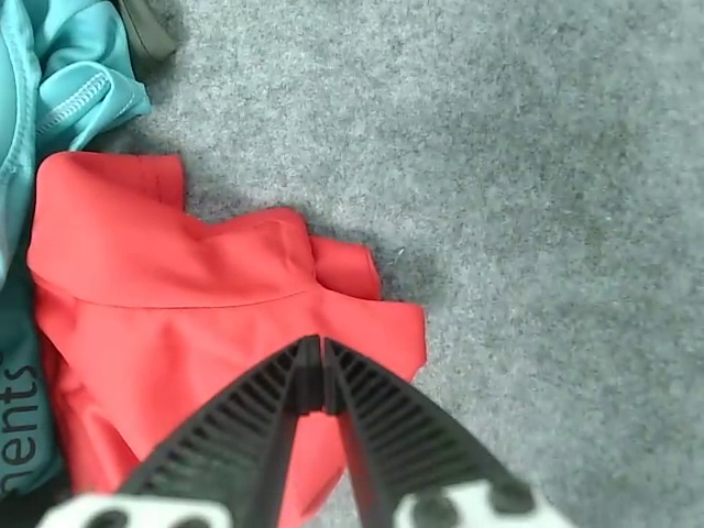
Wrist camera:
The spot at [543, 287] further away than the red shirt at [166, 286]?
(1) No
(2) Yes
(2)
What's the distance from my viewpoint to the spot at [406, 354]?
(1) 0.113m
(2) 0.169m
(2)
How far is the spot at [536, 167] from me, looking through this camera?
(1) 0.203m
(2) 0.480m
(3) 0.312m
(1)
